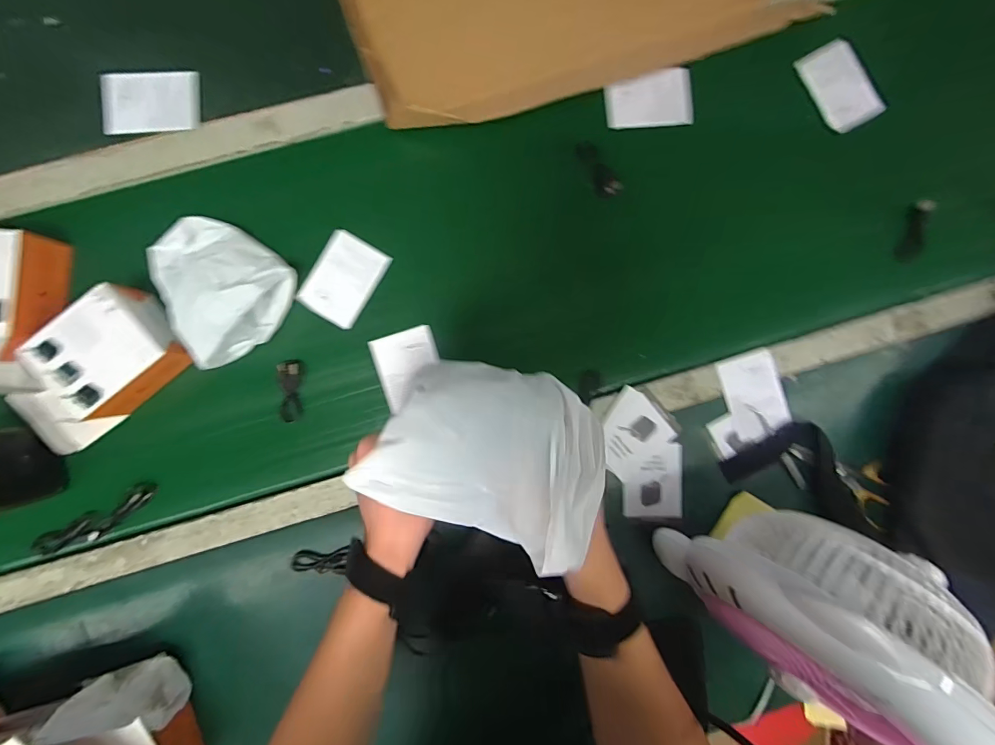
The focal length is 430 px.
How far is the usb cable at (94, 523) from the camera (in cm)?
49.1
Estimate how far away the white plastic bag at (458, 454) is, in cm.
26.4
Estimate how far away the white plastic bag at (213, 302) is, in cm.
47.0
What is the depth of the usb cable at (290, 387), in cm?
50.7
